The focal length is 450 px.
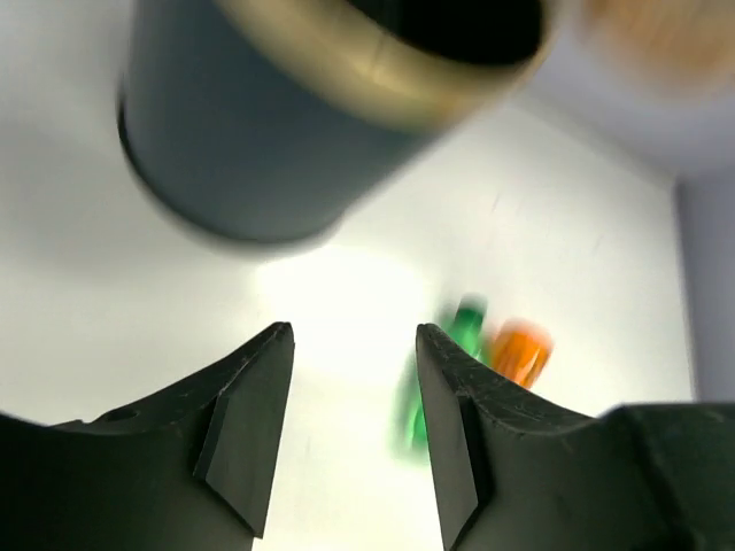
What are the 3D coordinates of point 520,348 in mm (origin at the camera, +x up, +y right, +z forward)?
(-72, 162, 483)

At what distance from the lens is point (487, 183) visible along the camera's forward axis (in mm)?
586

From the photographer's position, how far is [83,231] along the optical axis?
347 millimetres

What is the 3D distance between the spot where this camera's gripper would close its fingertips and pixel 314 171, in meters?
0.146

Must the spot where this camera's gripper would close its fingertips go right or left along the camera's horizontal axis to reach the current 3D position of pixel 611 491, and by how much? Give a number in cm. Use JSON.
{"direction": "right", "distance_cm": 2.5}

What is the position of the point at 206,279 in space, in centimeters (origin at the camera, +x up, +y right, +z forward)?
(0.2, -14.1, 38.5)

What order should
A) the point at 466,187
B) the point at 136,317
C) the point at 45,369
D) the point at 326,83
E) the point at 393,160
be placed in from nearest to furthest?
the point at 326,83 < the point at 393,160 < the point at 45,369 < the point at 136,317 < the point at 466,187

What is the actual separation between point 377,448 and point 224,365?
35.8 cm

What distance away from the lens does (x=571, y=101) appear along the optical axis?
0.709m

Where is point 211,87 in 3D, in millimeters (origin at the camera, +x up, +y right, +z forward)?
(98, -81, 226)

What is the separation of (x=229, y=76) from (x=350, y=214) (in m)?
0.264

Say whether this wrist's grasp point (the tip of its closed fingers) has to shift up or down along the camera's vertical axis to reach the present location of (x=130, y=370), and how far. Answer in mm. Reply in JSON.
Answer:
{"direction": "down", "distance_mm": 52}

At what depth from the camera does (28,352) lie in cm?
31.5

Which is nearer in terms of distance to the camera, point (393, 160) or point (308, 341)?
point (393, 160)

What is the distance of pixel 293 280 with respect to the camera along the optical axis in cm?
42.4

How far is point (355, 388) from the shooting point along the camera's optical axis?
17.05 inches

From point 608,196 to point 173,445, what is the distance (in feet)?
2.602

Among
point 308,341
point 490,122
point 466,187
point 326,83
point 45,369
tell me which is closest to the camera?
point 326,83

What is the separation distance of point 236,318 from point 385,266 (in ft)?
0.545

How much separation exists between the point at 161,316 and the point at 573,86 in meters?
0.662

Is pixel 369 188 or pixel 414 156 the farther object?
pixel 369 188

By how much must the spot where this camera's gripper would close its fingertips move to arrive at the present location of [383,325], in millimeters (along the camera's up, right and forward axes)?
(-28, 19, 313)

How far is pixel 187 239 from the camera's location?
1.260 ft

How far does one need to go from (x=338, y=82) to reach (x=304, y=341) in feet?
0.889

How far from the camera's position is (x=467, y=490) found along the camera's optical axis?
0.072 meters

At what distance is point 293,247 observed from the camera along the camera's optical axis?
430 mm
